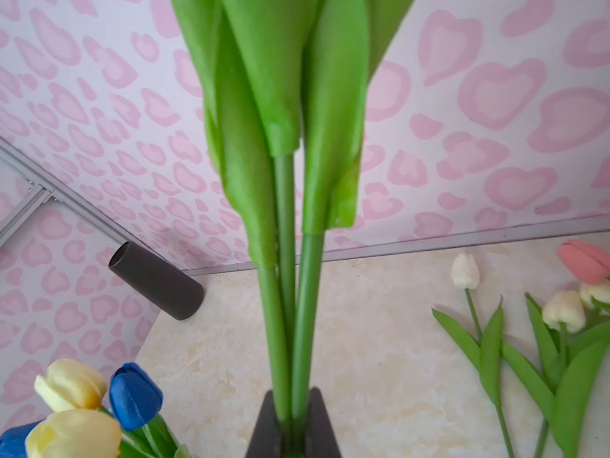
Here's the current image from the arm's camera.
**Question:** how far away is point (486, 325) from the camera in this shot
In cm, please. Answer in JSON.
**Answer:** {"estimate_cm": 37.0}

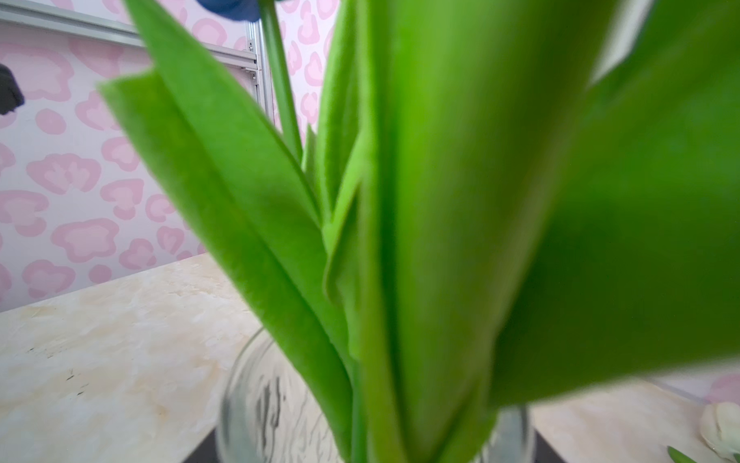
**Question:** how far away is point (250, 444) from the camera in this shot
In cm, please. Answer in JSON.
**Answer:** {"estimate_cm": 7.0}

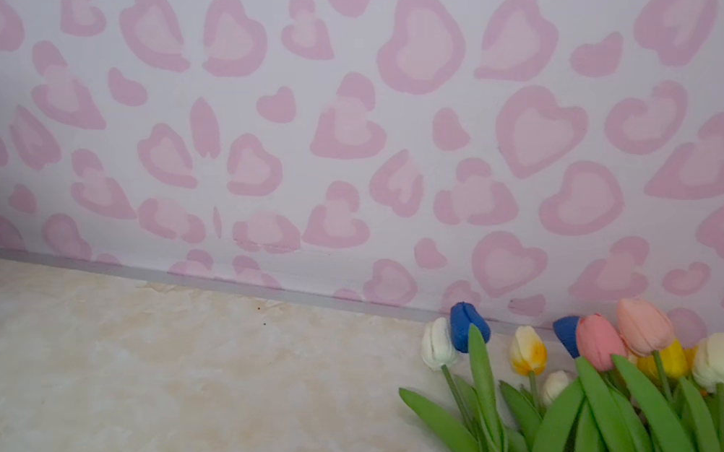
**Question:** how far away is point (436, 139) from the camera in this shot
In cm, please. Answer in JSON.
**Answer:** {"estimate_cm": 43.8}

